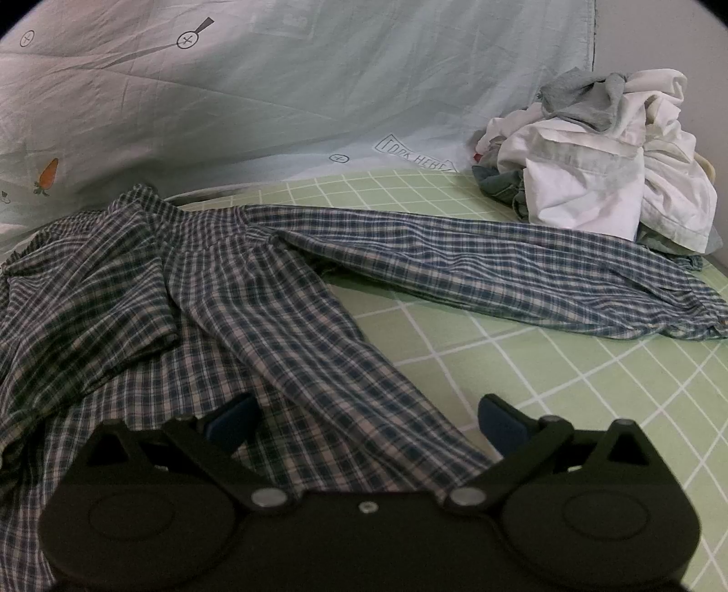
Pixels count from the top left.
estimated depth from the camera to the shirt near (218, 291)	7.1 inches
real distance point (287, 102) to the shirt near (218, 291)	12.9 inches
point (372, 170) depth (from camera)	18.0 inches
